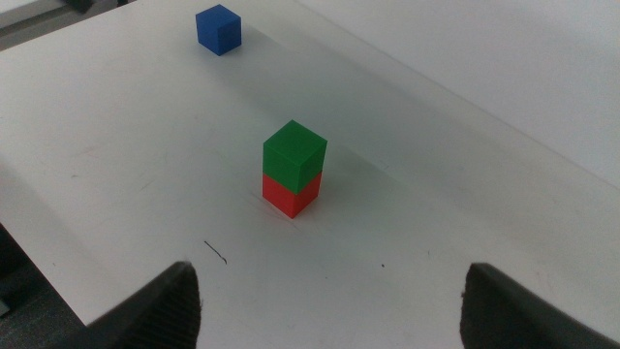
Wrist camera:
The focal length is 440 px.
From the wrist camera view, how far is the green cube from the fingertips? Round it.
35 centimetres
